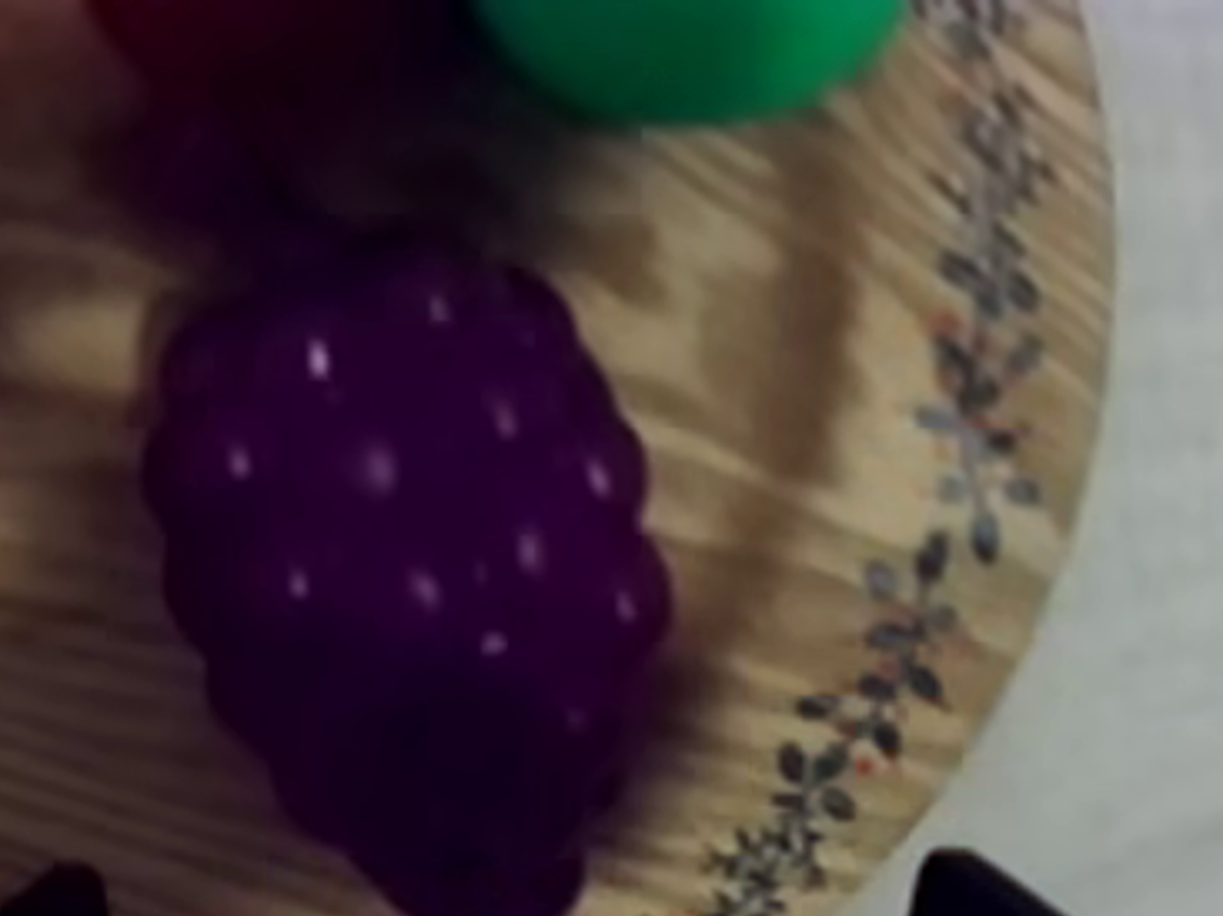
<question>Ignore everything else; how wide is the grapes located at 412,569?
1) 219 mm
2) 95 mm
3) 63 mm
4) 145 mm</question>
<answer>3</answer>
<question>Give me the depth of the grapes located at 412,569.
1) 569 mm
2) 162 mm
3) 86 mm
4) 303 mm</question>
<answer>2</answer>
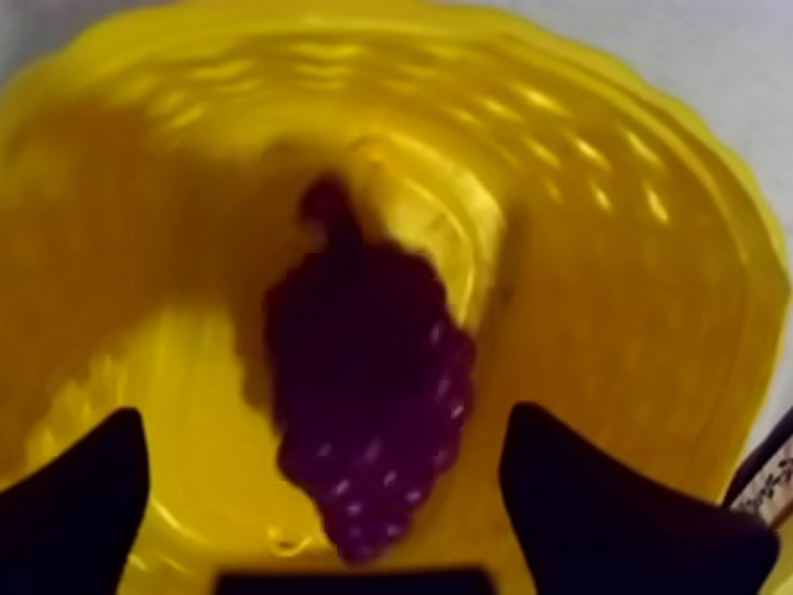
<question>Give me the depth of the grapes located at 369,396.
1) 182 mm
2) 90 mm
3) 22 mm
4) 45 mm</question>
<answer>1</answer>
